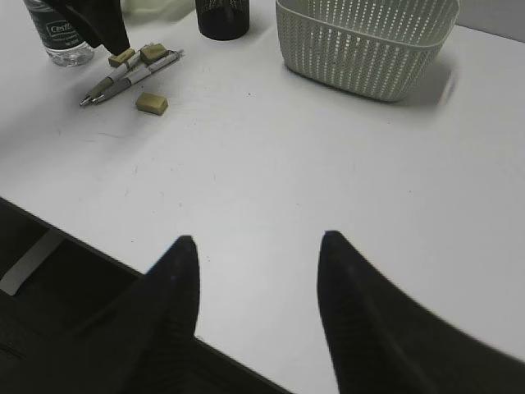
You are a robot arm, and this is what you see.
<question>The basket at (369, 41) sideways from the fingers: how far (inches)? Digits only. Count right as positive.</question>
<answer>5.0</answer>
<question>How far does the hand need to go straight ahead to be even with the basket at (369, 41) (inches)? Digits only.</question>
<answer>14.4</answer>
